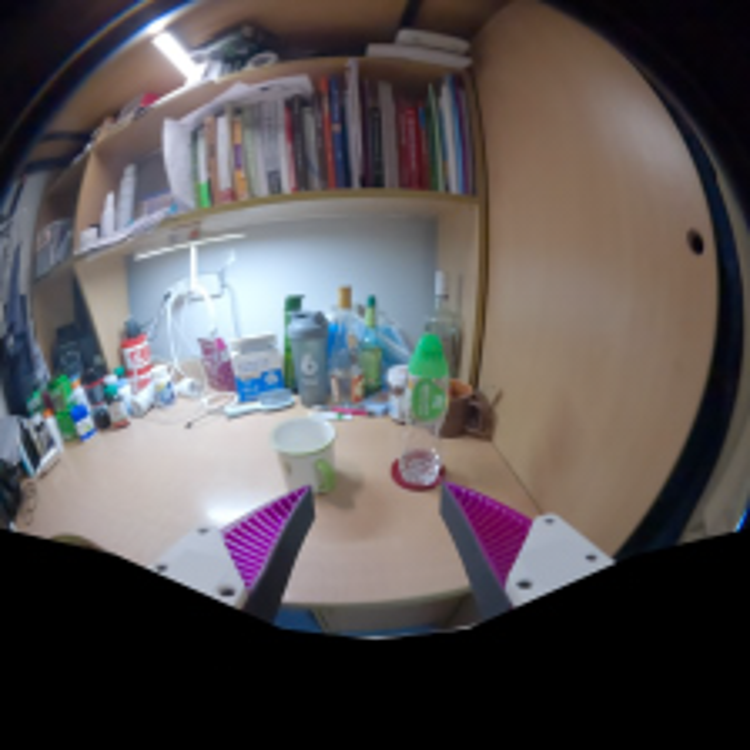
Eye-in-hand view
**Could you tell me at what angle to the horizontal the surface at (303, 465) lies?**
89°

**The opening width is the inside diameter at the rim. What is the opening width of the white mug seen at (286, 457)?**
9 cm

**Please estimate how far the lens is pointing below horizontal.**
23°

